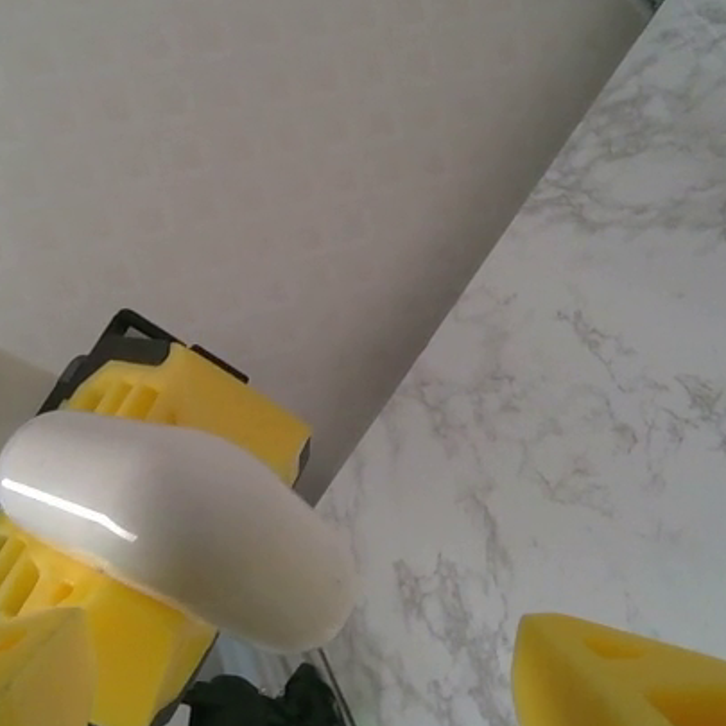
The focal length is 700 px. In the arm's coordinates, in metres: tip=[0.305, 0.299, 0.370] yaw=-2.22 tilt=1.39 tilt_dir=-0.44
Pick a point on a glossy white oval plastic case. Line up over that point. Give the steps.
Glossy white oval plastic case: pixel (178, 513)
Spot straight below the gripper: (309, 631)
Gap right in the image ≈ 0.003 m
Gap up in the image ≈ 0.006 m
Image right, in the arm's axes = (cos(yaw), sin(yaw)) = (cos(-2.22), sin(-2.22)) = (-0.605, -0.797)
Image up, in the arm's axes = (-sin(yaw), cos(yaw)) = (0.797, -0.605)
Move = gap right × image right + gap up × image up = 0.003 × (-0.605, -0.797) + 0.006 × (0.797, -0.605) = (0.003, -0.006) m
Target = tip + move = (0.305, 0.299) + (0.003, -0.006) = (0.308, 0.293) m
Length of the move = √(0.003² + (-0.006)²) = 0.007 m
Lined up to begin with (within 0.02 m)? 0.007 < 0.02, so yes
